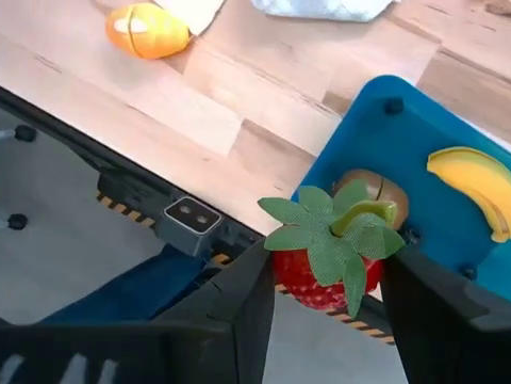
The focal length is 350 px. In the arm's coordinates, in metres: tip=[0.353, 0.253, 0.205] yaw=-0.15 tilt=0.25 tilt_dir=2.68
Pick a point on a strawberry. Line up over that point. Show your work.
Strawberry: pixel (326, 268)
Spot straight below the gripper: (332, 250)
Gap right in the image ≈ 0.001 m
Gap up in the image ≈ 0.003 m
Image right, in the arm's axes = (cos(yaw), sin(yaw)) = (cos(-0.15), sin(-0.15)) = (0.989, -0.149)
Image up, in the arm's axes = (-sin(yaw), cos(yaw)) = (0.149, 0.989)
Move = gap right × image right + gap up × image up = 0.001 × (0.989, -0.149) + 0.003 × (0.149, 0.989) = (0.001, 0.003) m
Target = tip + move = (0.353, 0.253) + (0.001, 0.003) = (0.354, 0.256) m
Length of the move = √(0.001² + 0.003²) = 0.003 m
Already lined up (within 0.02 m)? 0.003 < 0.02, so yes
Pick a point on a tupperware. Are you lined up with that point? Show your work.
Tupperware: pixel (451, 228)
Spot straight below the gripper: (332, 250)
Gap right in the image ≈ 0.076 m
Gap up in the image ≈ -0.069 m (as if seen from straight overhead; perspective puts the point's pixel above the landing spot)
Image right, in the arm's axes = (cos(yaw), sin(yaw)) = (cos(-0.15), sin(-0.15)) = (0.989, -0.149)
Image up, in the arm's axes = (-sin(yaw), cos(yaw)) = (0.149, 0.989)
Move = gap right × image right + gap up × image up = 0.076 × (0.989, -0.149) + (-0.069) × (0.149, 0.989) = (0.065, -0.080) m
Target = tip + move = (0.353, 0.253) + (0.065, -0.080) = (0.418, 0.173) m
Length of the move = √(0.065² + (-0.080)²) = 0.103 m
Lined up (within 0.02 m)? 0.103 ≥ 0.02, so no
